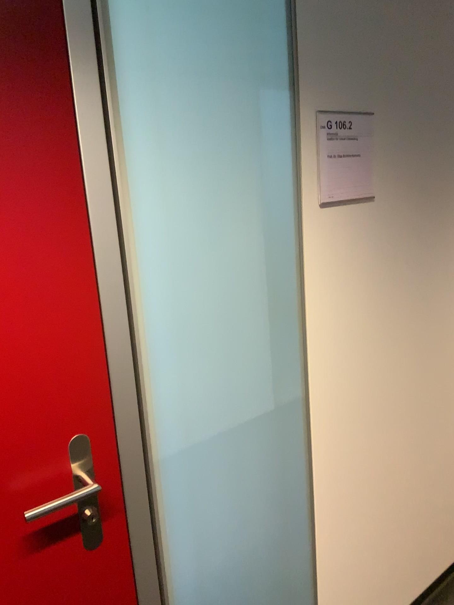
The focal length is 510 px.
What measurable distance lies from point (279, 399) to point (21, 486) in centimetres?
62

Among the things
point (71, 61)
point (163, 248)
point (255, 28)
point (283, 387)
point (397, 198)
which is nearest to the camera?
point (71, 61)

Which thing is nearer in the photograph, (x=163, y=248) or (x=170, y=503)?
(x=163, y=248)

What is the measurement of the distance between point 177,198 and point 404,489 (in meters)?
1.26

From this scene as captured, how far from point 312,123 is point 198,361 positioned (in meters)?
0.61

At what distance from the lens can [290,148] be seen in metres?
1.17

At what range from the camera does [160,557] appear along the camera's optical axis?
106 centimetres

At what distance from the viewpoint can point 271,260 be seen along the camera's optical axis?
3.85ft

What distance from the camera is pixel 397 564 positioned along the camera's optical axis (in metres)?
1.69

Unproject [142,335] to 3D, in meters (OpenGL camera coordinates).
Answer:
(-0.16, -0.08, -0.98)

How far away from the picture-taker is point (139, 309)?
3.17ft

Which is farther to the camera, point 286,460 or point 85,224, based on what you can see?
point 286,460

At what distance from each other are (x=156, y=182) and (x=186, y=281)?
21cm

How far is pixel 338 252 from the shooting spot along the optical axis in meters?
1.30

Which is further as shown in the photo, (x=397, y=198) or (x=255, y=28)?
(x=397, y=198)

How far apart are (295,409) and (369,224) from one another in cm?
53

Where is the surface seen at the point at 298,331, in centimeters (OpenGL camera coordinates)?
(18, -9, -125)

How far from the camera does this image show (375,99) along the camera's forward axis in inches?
52.0

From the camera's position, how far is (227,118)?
3.42 feet

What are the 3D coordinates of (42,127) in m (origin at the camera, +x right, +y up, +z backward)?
(-0.29, 0.27, -0.81)

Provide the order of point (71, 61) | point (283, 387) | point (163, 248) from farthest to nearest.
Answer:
point (283, 387), point (163, 248), point (71, 61)

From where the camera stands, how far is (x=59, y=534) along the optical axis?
2.99ft

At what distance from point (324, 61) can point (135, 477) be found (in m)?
1.02
